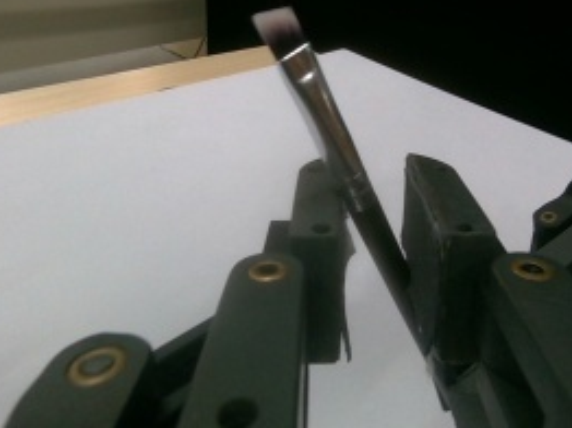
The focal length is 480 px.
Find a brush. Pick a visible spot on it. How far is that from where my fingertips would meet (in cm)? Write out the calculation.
Where the fingertips would meet: at (368, 197), depth ≈ 11.4 cm
Brush: at (278, 27), depth ≈ 7.3 cm
Forward = object depth − fingertip depth = 7.3 − 11.4 = -4.1 cm
Right of the fingertips ≈ -1.7 cm
Down from the fingertips ≈ -2.9 cm
Total distance = √(forward² + right² + down²) = √((-4.1)² + (-1.7)² + (-2.9)²) = 5.3 cm
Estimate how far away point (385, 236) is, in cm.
8.5
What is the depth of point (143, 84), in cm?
50.8
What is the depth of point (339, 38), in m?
1.346
